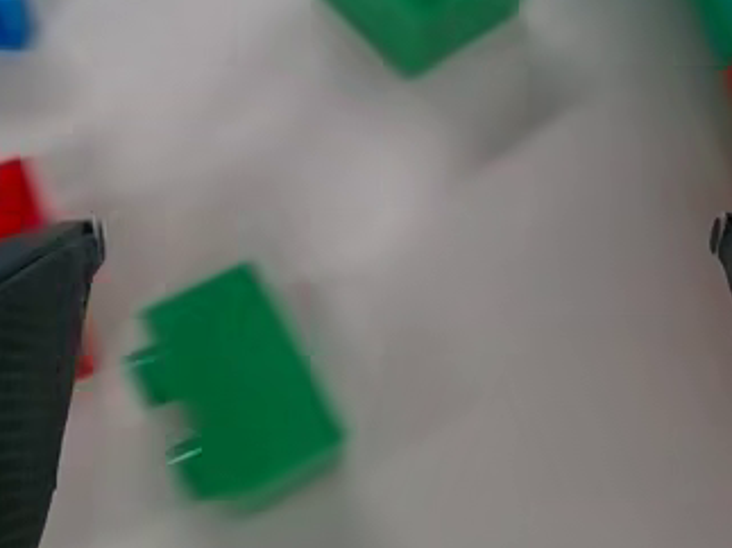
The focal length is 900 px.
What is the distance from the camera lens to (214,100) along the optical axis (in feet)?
0.559

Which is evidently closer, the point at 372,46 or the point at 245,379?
the point at 245,379

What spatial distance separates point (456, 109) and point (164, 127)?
56 mm

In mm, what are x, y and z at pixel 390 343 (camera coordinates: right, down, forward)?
(4, 11, 153)

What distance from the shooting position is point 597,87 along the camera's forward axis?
17.8 cm

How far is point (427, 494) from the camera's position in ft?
0.471

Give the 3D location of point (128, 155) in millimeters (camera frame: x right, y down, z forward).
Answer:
(-44, -22, 164)

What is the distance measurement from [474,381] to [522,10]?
81mm

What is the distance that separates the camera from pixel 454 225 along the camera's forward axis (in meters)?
0.164

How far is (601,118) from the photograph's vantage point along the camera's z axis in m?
0.175

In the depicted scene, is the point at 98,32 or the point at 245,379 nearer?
the point at 245,379

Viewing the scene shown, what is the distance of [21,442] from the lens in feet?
0.263

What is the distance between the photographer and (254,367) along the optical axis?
0.131 m

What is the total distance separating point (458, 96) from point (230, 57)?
0.046 m

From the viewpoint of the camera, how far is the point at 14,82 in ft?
0.550

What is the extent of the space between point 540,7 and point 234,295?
0.095 meters

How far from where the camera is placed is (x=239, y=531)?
5.46 inches

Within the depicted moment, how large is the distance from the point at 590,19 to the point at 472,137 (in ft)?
0.131

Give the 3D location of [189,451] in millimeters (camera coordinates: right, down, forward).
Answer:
(-24, 24, 125)

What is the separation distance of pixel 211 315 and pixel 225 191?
35 millimetres
